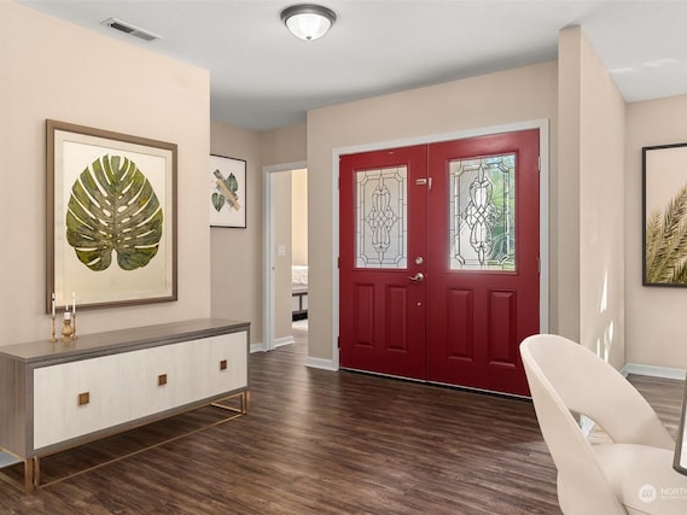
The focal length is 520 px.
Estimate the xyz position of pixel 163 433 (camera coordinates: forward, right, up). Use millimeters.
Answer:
(3244, -1126, -1103)

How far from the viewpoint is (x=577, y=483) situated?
127 cm

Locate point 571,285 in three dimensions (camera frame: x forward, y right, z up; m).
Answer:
(3.23, 1.42, -0.17)

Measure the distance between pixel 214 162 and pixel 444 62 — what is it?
8.61ft

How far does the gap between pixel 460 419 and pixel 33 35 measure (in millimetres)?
3490

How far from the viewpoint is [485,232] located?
4098mm

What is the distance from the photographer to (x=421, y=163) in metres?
4.37

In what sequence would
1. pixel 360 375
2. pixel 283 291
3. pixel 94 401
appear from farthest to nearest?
1. pixel 283 291
2. pixel 360 375
3. pixel 94 401

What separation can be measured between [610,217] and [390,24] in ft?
7.79

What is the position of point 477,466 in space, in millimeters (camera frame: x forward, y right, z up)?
(2747, 709, -1105)

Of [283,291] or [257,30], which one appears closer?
[257,30]

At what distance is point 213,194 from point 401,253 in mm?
2103

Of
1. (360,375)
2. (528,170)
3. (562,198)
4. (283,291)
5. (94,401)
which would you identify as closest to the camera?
(94,401)

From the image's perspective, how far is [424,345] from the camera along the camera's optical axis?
4393 mm

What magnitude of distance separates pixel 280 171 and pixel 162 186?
7.79 ft

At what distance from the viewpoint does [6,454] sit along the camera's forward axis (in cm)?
273

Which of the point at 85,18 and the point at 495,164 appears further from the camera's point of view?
the point at 495,164

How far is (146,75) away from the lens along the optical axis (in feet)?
11.5

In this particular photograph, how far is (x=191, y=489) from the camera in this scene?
2.49 metres

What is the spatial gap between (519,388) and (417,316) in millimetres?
995

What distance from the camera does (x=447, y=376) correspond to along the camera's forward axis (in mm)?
4280

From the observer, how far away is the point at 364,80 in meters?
4.19
